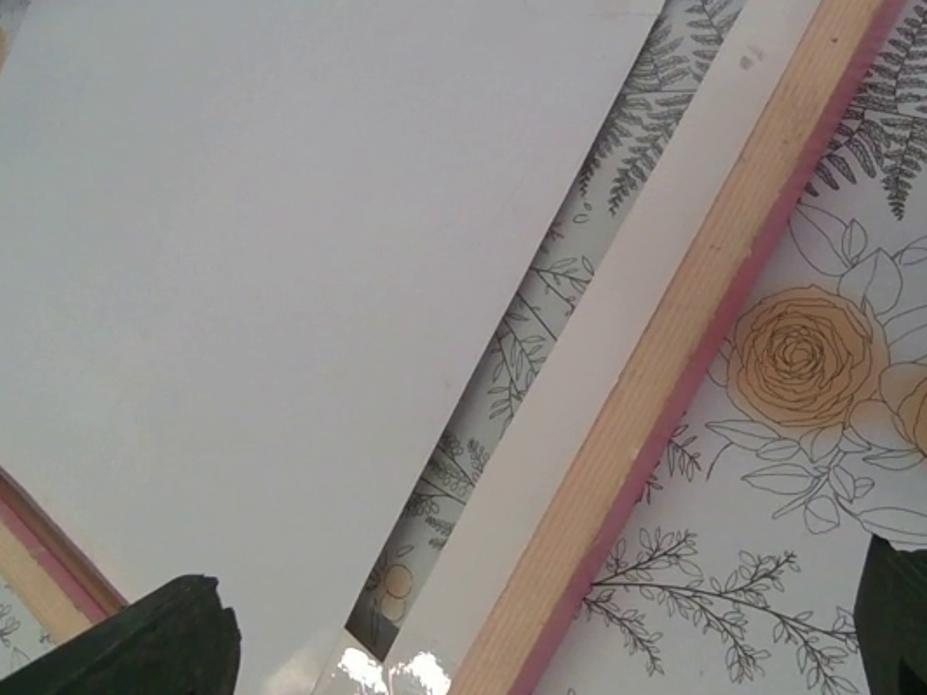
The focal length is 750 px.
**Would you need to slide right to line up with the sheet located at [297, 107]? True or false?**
False.

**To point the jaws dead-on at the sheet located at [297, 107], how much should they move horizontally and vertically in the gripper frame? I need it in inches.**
left by 4.0, then up by 1.2

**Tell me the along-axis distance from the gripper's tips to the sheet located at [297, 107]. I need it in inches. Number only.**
9.4

